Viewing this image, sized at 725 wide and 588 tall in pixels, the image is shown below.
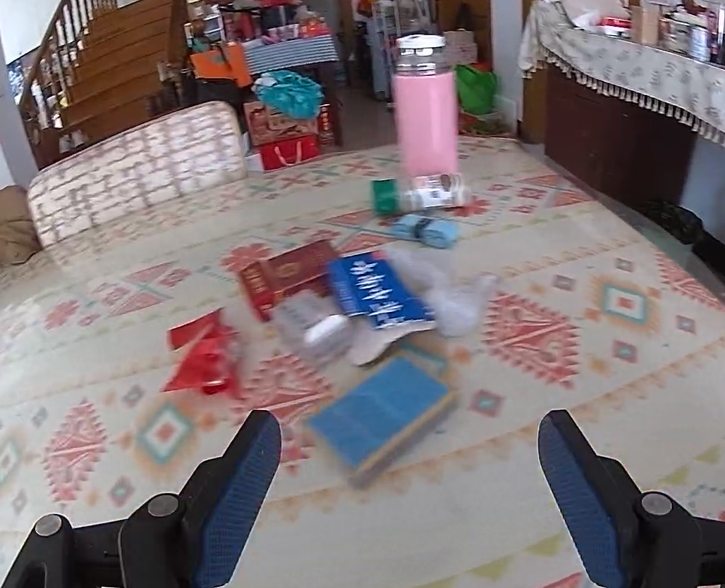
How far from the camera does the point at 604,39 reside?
1049 mm

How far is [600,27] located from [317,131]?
1.804 m

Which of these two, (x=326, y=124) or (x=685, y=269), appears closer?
(x=685, y=269)

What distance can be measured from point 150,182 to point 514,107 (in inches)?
104.33

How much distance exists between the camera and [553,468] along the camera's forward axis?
0.311 ft

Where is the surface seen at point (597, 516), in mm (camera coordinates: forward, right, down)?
(67, 44, 43)

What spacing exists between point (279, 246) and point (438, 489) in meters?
0.311

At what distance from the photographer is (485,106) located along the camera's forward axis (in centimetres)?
271.6

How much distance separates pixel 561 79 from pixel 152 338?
5.187 feet

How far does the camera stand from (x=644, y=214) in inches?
53.00

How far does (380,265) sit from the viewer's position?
1.100 ft

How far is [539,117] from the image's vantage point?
237.8cm

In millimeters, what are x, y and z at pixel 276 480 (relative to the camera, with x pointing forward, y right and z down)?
(242, -54, 112)

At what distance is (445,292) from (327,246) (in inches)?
5.30

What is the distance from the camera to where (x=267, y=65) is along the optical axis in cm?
248.2

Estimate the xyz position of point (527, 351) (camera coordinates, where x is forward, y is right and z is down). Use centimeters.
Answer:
(29.0, 11.6, 4.1)

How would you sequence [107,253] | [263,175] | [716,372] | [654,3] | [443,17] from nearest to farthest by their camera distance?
[716,372] → [107,253] → [263,175] → [654,3] → [443,17]

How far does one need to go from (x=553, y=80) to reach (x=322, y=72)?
1.732 m

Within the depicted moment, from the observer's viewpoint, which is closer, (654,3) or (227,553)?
(227,553)

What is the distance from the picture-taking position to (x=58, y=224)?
2.008 feet

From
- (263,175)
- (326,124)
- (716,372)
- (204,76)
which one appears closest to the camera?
(716,372)

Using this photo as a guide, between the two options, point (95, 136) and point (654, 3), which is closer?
point (654, 3)

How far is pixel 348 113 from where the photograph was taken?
3.639 metres
